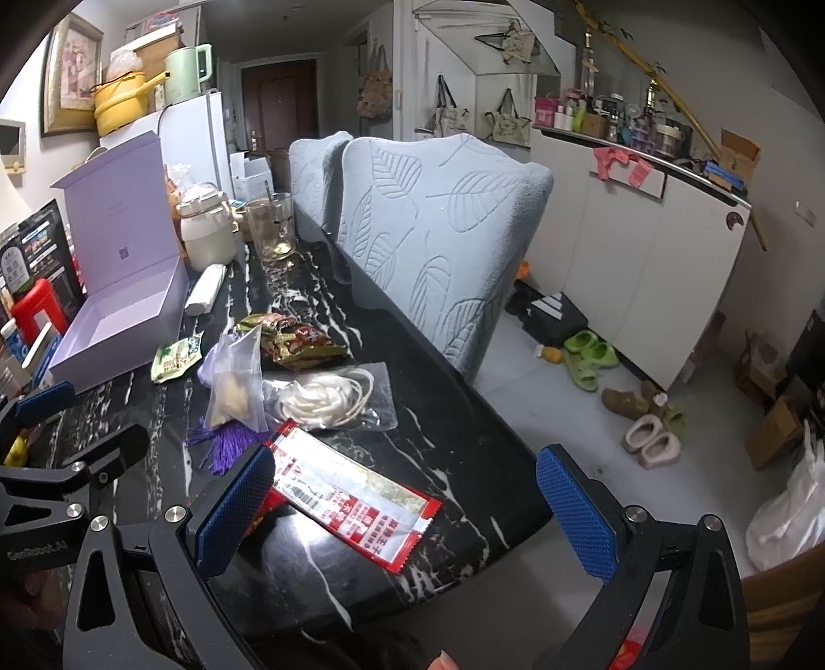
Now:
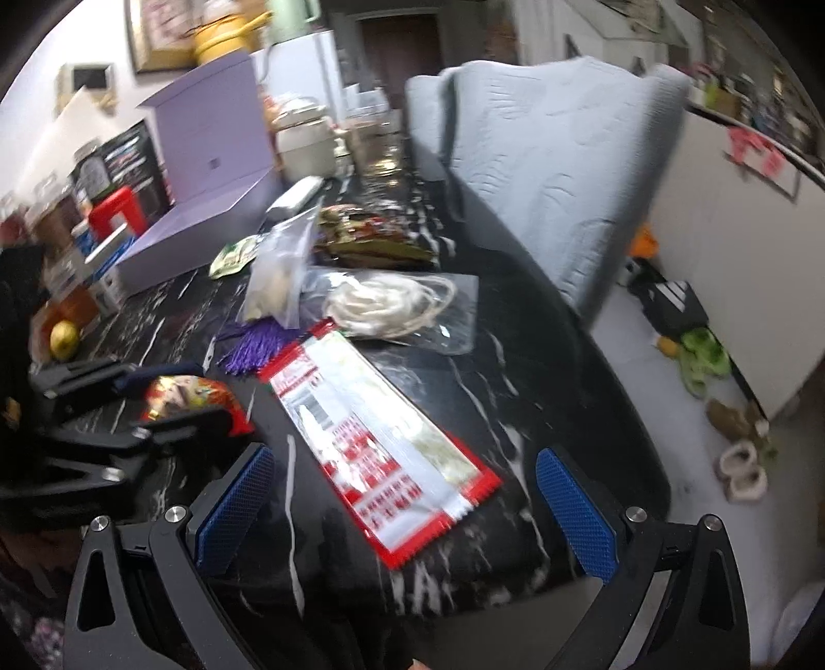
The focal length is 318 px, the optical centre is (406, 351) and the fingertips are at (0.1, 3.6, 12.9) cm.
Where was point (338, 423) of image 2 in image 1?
[326, 495]
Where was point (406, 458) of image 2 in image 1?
[380, 505]
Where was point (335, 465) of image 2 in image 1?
[336, 522]
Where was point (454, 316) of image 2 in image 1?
[377, 400]
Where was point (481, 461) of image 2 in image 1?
[425, 494]
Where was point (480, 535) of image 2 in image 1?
[440, 538]
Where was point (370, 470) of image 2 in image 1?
[361, 518]
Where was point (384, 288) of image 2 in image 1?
[323, 388]
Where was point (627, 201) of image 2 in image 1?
[495, 283]
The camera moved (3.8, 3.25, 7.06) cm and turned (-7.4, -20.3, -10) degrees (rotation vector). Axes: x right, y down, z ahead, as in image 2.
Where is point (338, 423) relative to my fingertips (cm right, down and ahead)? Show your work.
Match in image 1: (326, 495)
Lens distortion: too large to triangulate
Depth ≈ 14.6 cm
Right of the camera = (x − centre x) × depth ÷ focal length = (338 − 406) × 14.6 ÷ 318 = -3.1 cm
Down from the camera = (y − centre y) × depth ÷ focal length = (423 − 351) × 14.6 ÷ 318 = 3.3 cm
Offset = (right, down, depth) − fingertips = (-3.1, 3.3, 14.6) − (0.1, 3.6, 12.9) = (-3.2, -0.3, 1.7) cm
Would the fingertips close on that exact spot? no
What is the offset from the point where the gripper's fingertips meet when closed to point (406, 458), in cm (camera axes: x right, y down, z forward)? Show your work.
Match in image 1: (380, 505)
Lens distortion: too large to triangulate
Depth ≈ 13.0 cm
Right of the camera = (x − centre x) × depth ÷ focal length = (406 − 406) × 13.0 ÷ 318 = 0.0 cm
Down from the camera = (y − centre y) × depth ÷ focal length = (458 − 351) × 13.0 ÷ 318 = 4.4 cm
Offset = (right, down, depth) − fingertips = (0.0, 4.4, 13.0) − (0.1, 3.6, 12.9) = (-0.1, 0.8, 0.1) cm
Would the fingertips close on that exact spot? yes
